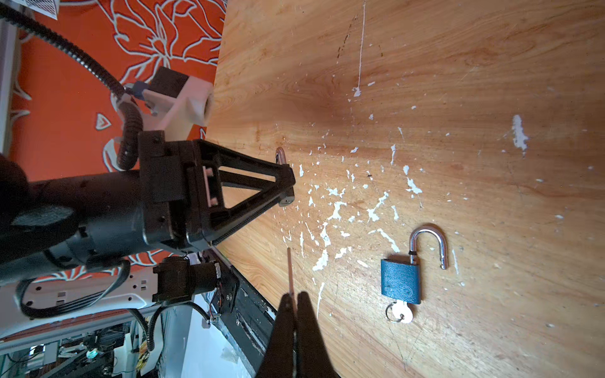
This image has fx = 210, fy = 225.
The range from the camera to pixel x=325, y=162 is 0.324 m.
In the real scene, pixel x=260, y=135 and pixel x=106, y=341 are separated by 1.306 m, point to point.
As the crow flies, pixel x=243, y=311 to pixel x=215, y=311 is 0.124 m.
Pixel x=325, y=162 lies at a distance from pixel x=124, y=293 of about 0.396 m.
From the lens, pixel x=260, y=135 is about 0.464 m away.
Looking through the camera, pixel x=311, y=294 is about 0.315 m away.
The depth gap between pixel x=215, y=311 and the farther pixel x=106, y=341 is 0.512 m.
